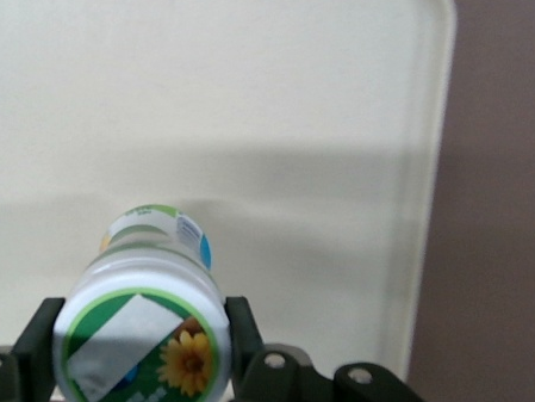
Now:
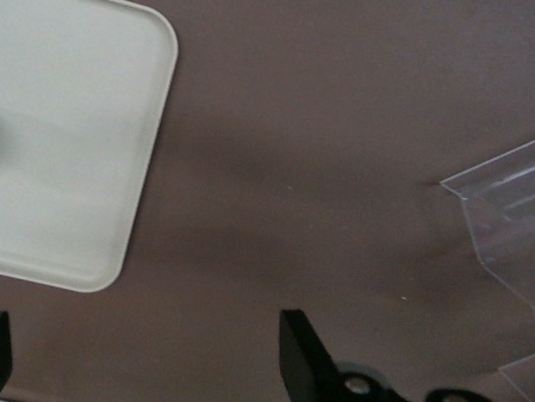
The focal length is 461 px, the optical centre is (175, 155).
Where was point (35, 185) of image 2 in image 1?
[253, 269]
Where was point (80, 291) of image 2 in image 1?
out of view
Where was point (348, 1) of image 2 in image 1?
out of view
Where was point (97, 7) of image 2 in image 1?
out of view
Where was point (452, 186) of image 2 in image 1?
out of view
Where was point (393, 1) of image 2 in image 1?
out of view
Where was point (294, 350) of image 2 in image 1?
on the gripper
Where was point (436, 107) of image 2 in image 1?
out of view
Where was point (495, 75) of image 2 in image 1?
out of view
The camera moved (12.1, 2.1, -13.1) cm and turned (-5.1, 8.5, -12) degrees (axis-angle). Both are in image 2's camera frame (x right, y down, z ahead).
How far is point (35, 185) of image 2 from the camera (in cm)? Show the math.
Match in image 1: (253, 269)
Lens distortion: small
Without the rotation = (253, 269) rotated by (5.1, -8.5, 12) degrees = (163, 232)
Disparity in x = 163 − 35 = 128 px
Pixels from centre = 163 − 175 = -12 px
Depth = (focal length × move right − pixels from centre × move ahead) / disparity = (461 × 12.1 − (-12) × (-13.1)) / 128 = (5578.1 − 157.2) / 128 = 5420.9 / 128 = 42.4 cm
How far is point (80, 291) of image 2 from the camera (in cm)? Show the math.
Match in image 1: out of view, so can't triangulate
Depth ≈ 44.6 cm
